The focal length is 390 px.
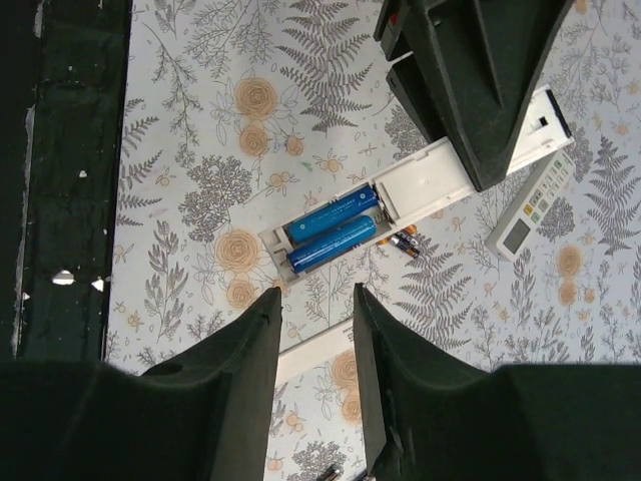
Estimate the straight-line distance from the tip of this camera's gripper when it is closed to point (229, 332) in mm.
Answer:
56

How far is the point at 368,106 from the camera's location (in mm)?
408

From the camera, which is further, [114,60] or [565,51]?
[565,51]

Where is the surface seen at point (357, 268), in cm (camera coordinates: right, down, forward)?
(3.8, 2.4, 41.1)

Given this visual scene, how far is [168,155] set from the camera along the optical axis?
13.94 inches

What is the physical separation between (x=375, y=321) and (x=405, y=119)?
35.9 centimetres

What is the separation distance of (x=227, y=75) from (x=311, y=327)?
25.6 cm

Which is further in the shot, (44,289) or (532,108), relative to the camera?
(44,289)

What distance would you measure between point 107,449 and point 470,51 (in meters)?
0.182

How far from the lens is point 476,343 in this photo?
0.456 m

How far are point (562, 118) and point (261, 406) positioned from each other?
177 millimetres

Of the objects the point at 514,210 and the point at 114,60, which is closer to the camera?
the point at 114,60

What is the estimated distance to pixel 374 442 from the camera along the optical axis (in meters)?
0.086

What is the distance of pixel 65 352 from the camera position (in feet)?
1.105

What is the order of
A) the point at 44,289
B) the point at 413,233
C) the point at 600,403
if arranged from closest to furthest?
1. the point at 600,403
2. the point at 44,289
3. the point at 413,233

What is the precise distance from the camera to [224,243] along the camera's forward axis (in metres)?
0.371

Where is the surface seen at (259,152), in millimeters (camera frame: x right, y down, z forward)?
(-58, -88, 378)

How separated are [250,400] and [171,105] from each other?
336 mm

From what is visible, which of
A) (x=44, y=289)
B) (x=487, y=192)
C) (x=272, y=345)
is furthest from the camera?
(x=487, y=192)

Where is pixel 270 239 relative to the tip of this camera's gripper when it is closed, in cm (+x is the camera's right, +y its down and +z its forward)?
(-2.2, -2.1, 3.2)

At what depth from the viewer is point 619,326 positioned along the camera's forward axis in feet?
1.715

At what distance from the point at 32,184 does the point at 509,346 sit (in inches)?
20.44

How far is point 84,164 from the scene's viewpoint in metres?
0.337

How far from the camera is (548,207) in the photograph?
0.456m

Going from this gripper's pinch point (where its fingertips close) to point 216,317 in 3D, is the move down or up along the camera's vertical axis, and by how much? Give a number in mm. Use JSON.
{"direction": "down", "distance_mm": 49}

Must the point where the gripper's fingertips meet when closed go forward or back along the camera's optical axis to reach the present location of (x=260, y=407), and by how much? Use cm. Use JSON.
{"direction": "back", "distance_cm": 5.2}

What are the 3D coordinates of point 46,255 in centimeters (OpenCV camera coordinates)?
(-23.3, 0.9, 33.1)
